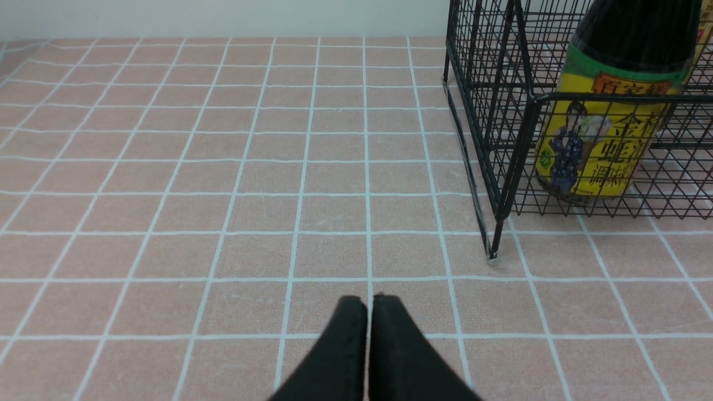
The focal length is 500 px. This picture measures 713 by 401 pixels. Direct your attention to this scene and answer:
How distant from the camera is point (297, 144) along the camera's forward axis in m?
0.42

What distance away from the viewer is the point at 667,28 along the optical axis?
0.28 m

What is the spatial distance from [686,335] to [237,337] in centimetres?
25.7

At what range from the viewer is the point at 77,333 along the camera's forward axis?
0.28 m

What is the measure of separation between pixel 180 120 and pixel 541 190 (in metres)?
0.31

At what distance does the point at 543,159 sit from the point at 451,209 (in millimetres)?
75

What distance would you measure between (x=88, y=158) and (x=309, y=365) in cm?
37.8

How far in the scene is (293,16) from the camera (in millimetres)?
558

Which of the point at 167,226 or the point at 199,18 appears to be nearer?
the point at 167,226

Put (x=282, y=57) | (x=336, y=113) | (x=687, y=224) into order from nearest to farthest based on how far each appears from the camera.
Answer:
1. (x=687, y=224)
2. (x=336, y=113)
3. (x=282, y=57)

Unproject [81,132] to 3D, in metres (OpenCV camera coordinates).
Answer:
(-0.231, -0.062, 0.422)

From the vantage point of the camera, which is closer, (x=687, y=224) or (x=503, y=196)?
(x=503, y=196)

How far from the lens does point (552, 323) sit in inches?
11.56

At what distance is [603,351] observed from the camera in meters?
0.28

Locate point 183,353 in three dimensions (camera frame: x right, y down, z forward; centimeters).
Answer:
(-9.3, 7.8, 26.8)

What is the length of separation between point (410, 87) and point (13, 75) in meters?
0.39

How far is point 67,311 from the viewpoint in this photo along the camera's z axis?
28.6cm

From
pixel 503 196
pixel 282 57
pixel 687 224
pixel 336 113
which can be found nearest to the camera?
pixel 503 196

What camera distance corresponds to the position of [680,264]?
337mm

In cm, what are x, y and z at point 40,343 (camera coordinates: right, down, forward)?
(-17.0, 7.3, 27.0)

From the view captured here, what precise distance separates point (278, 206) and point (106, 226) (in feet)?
0.38

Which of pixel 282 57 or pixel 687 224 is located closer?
pixel 687 224

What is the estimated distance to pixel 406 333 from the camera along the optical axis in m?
0.10
